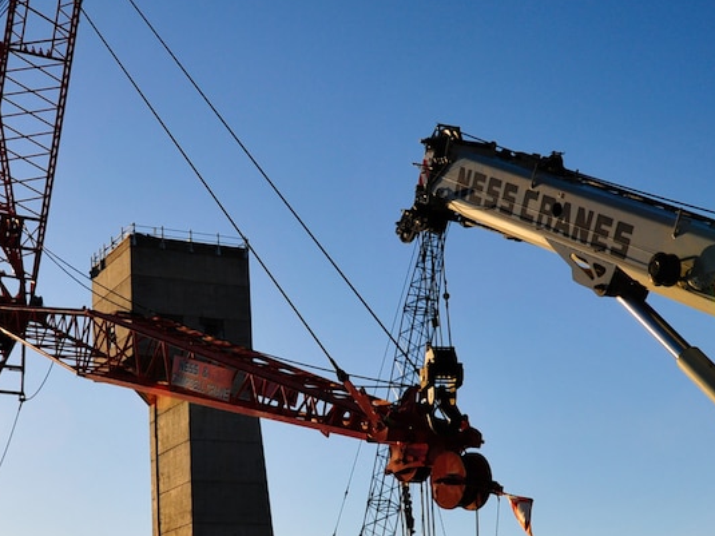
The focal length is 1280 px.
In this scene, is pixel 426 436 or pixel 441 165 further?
pixel 426 436

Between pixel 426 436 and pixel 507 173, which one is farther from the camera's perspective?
pixel 426 436

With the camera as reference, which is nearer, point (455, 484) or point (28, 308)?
point (455, 484)

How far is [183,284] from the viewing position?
65.3 metres

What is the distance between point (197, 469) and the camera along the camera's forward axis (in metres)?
61.4

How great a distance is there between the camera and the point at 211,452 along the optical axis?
203 feet

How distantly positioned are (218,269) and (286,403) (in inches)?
1274

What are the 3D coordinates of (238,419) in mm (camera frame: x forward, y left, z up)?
(63391, 5951, -7553)

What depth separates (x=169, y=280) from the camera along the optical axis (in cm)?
6493

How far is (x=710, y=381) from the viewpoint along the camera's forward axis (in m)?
17.4

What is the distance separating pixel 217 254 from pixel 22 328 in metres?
24.8

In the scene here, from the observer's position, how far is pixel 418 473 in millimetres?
29420

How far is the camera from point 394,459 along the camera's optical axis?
2980 centimetres

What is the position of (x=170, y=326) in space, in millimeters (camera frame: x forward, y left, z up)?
(37067, 5471, -1715)

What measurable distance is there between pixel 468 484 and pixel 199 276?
3865 centimetres

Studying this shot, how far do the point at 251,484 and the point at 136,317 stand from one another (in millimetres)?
26759

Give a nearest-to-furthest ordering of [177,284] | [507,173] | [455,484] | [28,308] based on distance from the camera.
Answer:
[507,173], [455,484], [28,308], [177,284]

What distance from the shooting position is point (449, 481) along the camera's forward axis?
29.0 m

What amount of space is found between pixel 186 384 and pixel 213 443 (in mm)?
26122

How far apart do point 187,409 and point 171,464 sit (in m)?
3.05

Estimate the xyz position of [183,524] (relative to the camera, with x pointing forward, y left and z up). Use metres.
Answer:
(61.03, 8.42, -12.45)

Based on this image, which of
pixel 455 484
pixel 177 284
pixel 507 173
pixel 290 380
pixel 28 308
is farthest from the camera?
pixel 177 284

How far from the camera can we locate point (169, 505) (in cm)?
6254
